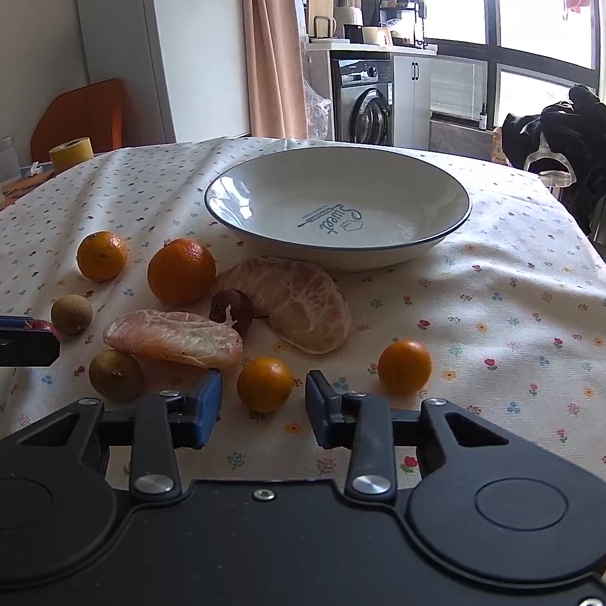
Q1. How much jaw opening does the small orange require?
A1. 2.5 cm.

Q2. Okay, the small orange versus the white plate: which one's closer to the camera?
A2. The small orange.

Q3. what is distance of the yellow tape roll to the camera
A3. 56.4 cm.

